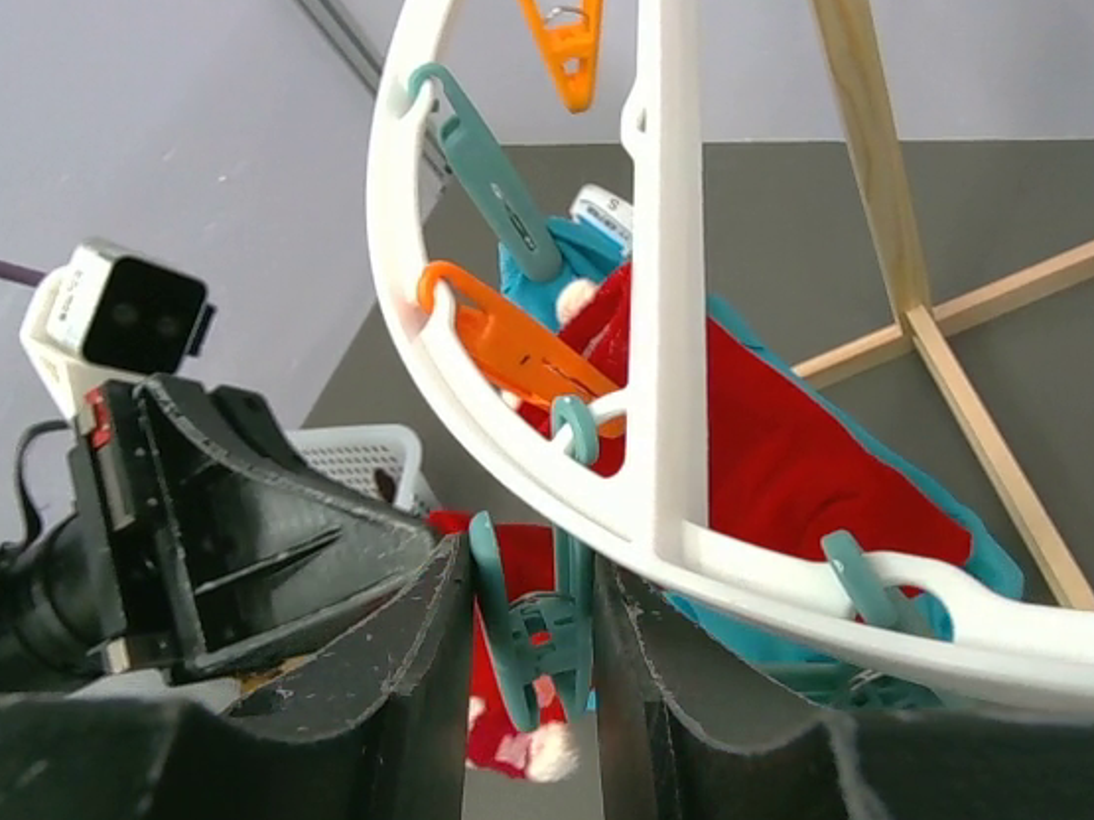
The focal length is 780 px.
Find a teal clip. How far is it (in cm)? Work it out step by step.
Pixel: (479, 162)
Edge pixels: (418, 68), (553, 278)
Size in pixels = √((553 − 418)² + (278 − 68)²) = 250 px
True size ≈ 7.2 cm
Distance from the camera = focal length × true size ÷ size in pixels = 780 × 7.2 ÷ 250 = 22.5 cm
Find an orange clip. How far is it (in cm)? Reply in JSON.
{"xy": [570, 44], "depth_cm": 25.2}
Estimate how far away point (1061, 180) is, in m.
0.570
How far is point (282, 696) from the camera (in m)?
0.076
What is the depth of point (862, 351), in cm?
56.0
